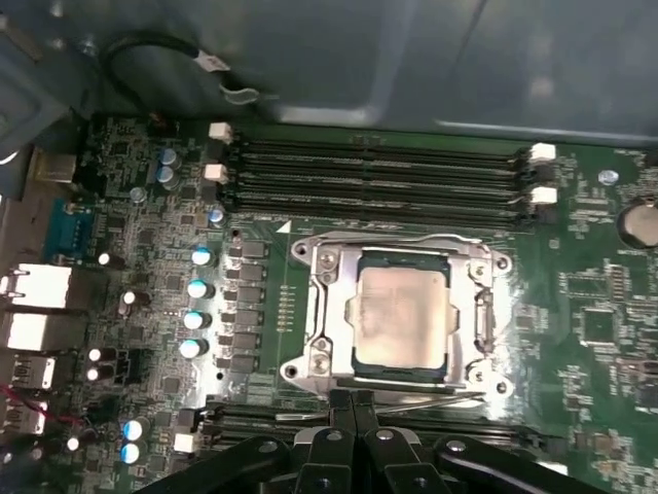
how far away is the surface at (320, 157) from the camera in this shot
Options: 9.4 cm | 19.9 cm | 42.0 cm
19.9 cm

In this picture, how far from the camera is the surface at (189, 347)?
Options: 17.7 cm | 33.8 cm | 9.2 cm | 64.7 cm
17.7 cm

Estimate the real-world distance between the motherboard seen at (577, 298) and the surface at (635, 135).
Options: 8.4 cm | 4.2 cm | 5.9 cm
8.4 cm

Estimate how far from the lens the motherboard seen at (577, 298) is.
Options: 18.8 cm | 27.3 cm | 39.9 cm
18.8 cm

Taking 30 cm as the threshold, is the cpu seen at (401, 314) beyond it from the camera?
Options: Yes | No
No

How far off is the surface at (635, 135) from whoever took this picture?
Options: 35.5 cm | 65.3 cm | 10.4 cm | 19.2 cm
19.2 cm

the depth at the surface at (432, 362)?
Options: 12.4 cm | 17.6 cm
17.6 cm

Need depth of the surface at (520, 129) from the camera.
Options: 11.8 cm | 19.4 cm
19.4 cm

